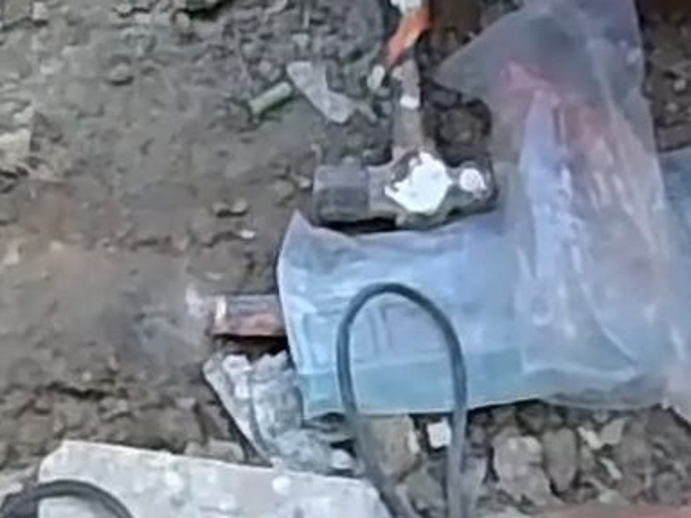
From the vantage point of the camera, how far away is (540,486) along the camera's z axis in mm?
687

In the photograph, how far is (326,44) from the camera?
2.574 ft

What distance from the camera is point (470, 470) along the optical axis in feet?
2.258

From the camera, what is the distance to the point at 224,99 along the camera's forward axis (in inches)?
30.46

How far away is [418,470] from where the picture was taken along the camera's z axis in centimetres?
68.2

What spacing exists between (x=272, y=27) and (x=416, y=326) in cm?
20.5

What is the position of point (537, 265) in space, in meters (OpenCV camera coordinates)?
(0.093, 0.003, 0.677)

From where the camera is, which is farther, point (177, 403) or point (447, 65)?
point (447, 65)

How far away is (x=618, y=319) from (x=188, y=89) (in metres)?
0.276

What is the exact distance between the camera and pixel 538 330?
2.195 ft

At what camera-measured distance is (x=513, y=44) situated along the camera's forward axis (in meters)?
0.751

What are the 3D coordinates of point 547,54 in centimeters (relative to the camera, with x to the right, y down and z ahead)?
(10.8, -11.0, 73.7)

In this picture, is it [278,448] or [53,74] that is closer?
[278,448]

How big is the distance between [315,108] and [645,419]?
24.4 cm

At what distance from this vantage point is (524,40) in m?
0.751

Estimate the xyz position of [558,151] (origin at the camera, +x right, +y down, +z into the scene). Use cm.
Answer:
(10.7, -5.4, 69.2)

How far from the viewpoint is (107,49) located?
78.8 cm

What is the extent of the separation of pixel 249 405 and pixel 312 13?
242 millimetres

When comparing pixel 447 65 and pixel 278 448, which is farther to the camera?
pixel 447 65

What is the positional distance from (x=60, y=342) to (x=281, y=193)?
14.7 cm

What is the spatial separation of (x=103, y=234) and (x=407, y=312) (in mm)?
176
